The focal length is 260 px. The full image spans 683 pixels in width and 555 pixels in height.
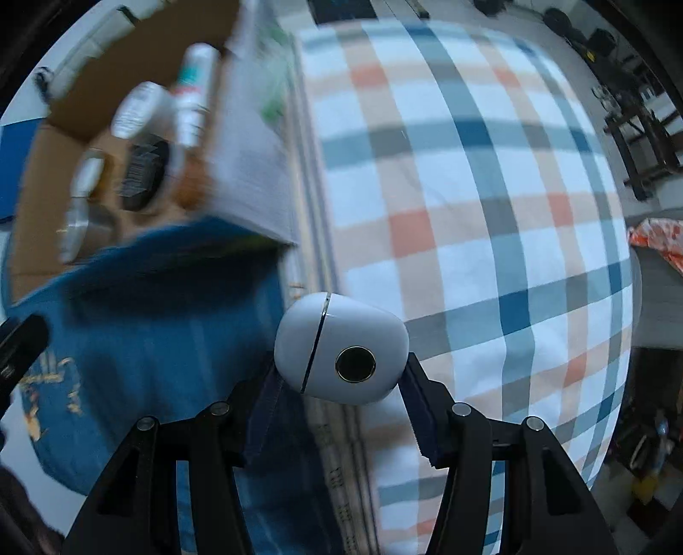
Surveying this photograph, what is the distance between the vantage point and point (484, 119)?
155 millimetres

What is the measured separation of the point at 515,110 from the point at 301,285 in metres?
0.236

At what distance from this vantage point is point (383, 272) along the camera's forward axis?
0.539 ft

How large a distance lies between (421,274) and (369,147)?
95 mm

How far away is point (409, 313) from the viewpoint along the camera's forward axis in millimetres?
163

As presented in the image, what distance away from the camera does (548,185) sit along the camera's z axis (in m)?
0.152

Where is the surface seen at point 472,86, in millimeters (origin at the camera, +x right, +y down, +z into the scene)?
(111, -174, 155)

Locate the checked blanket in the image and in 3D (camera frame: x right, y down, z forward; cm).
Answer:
(491,192), at (10.6, -6.8, 15.7)

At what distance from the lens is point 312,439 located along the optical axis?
17.2 centimetres

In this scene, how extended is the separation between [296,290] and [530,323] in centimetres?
17.0

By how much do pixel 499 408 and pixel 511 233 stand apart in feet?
0.430

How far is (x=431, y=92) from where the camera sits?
0.519ft

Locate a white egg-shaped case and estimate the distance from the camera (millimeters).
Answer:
(341, 348), 96 millimeters

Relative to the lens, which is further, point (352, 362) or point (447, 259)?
point (447, 259)

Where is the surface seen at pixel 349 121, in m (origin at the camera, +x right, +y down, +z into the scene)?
(0.004, -0.123, 0.165)

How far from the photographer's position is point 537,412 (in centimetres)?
15.4

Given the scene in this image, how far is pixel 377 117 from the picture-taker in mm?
163
